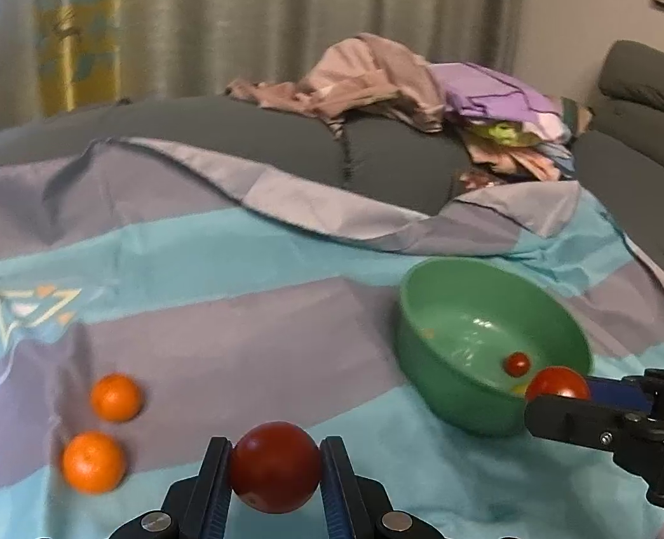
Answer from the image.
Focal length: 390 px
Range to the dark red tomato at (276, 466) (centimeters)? Its depth is about 9.6 centimeters.
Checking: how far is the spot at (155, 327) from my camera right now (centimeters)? Close to 34.4 centimeters.
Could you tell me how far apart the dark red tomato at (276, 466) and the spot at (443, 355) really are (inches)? 8.3 inches or so.
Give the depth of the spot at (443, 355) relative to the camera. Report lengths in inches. 11.1 inches.
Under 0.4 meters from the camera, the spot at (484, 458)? Yes.
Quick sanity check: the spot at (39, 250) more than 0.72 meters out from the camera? No.
